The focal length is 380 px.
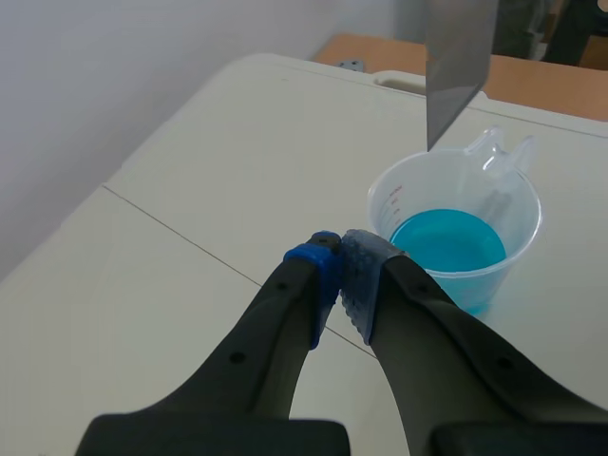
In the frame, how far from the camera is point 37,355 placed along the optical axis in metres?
0.337

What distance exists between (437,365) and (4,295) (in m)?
0.473

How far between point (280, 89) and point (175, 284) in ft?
0.869

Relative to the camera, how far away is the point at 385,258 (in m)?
0.083

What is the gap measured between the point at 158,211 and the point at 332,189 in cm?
18.8

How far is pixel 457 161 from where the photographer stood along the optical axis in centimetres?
24.0

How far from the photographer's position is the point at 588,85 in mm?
596

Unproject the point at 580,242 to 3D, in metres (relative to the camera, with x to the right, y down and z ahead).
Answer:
(0.196, 0.005, 0.265)

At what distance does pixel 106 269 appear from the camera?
0.371 meters

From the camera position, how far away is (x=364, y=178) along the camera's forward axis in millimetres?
349

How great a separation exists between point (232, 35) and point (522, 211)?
611mm

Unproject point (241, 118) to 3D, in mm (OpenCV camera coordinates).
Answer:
(-78, -139, 443)

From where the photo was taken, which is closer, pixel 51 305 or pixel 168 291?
pixel 168 291

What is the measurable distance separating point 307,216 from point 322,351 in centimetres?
12.4

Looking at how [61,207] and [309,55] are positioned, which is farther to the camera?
[309,55]

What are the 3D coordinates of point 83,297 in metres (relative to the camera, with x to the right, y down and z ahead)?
(-0.218, 0.061, 0.360)

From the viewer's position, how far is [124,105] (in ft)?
1.854

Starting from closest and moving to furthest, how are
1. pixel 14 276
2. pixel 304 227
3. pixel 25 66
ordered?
pixel 304 227, pixel 14 276, pixel 25 66

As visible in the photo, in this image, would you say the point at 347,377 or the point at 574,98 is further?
the point at 574,98

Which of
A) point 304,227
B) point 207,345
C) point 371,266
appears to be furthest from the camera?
point 304,227

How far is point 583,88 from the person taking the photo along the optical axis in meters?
0.595

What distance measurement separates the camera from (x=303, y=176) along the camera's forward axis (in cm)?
37.0

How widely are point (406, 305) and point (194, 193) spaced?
35.7 cm
